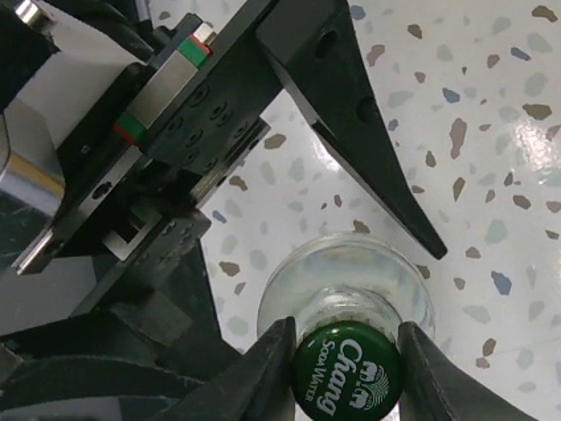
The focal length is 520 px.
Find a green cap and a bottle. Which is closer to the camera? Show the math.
Green cap: pixel (347, 367), depth ≈ 12.1 cm
Bottle: pixel (347, 287), depth ≈ 16.3 cm
Compare the depths: 12.1 < 16.3
Closer to the camera: green cap
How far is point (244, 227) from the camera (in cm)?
44.5
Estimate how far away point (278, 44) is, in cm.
12.4
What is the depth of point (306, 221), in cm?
42.8
